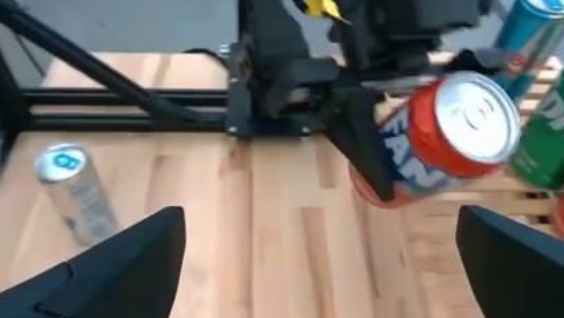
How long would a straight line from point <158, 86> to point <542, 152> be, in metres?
0.544m.
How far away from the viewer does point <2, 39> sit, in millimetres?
587mm.
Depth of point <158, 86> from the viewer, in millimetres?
711mm.
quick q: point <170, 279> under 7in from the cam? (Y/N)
Y.
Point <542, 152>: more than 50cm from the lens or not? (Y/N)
N.
